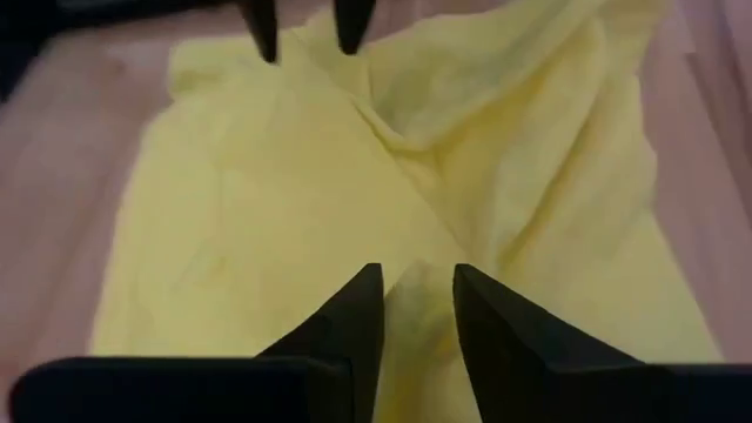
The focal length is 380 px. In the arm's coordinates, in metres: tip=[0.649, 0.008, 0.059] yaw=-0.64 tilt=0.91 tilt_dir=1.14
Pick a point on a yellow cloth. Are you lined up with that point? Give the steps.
Yellow cloth: at (410, 273)
Where the gripper would land if lowered straight down: (436, 322)
Error right in the image ≈ -0.009 m
Error up in the image ≈ 0.021 m
Image right, in the arm's axes = (cos(yaw), sin(yaw)) = (cos(-0.64), sin(-0.64)) = (0.802, -0.597)
Image up, in the arm's axes = (-sin(yaw), cos(yaw)) = (0.597, 0.802)
Move = error right * image right + error up * image up = -0.009 * (0.802, -0.597) + 0.021 * (0.597, 0.802) = (0.005, 0.022) m
Goal = tip + move = (0.649, 0.008) + (0.005, 0.022) = (0.654, 0.030) m
Distance to move = sqrt(0.005^2 + 0.022^2) = 0.023 m
Lined up (within 0.02 m)? 0.023 >= 0.02, so no
